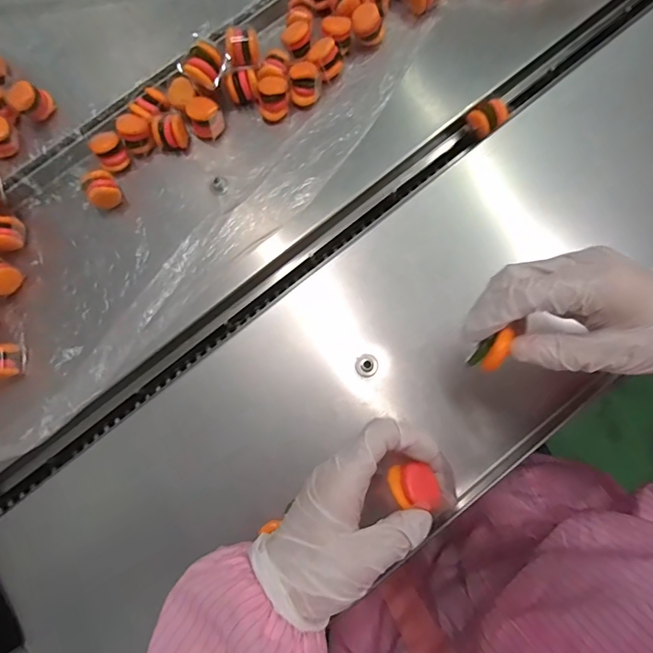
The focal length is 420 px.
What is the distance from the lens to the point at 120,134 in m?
0.408

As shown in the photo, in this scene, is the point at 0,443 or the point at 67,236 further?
the point at 67,236

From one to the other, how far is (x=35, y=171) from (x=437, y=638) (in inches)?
22.44

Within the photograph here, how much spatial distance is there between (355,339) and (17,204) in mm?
1407

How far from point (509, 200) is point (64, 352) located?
2.033 m

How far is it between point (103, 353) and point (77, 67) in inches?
11.90

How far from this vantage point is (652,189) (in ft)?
4.697

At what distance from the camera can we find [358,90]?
423 mm

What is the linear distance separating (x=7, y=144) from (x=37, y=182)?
0.132 feet

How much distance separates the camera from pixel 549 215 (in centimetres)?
184.8

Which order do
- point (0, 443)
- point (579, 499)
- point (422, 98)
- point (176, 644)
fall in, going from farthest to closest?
1. point (422, 98)
2. point (579, 499)
3. point (0, 443)
4. point (176, 644)

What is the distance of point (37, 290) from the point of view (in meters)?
0.405

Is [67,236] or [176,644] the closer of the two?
[176,644]

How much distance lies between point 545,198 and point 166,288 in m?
1.855

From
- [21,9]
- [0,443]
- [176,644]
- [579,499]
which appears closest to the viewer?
[176,644]

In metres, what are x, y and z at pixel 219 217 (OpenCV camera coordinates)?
(-0.105, -0.106, 0.403)

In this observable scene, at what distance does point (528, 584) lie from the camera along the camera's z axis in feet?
0.911

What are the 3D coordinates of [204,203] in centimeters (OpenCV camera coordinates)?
(-12.1, -12.2, 40.7)

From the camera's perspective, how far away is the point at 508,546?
0.392 meters

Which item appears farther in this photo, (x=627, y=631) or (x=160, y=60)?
(x=160, y=60)

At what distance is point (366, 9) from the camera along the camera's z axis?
0.407m

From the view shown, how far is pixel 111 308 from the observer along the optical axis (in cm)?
39.3

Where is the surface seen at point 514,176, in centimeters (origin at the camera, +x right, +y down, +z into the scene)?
(81.6, -65.4, 180.6)
